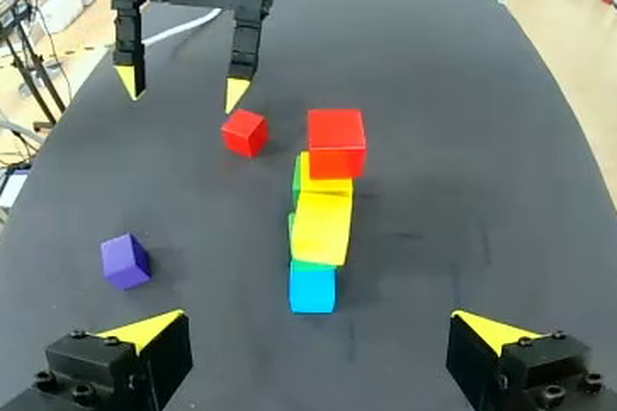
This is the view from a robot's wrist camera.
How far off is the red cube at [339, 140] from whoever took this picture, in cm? 19.1
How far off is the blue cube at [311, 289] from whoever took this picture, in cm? 23.4
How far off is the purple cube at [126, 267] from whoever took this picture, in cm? 23.2
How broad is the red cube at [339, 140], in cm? 2.9
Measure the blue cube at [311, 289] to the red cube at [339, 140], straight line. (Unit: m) 0.104
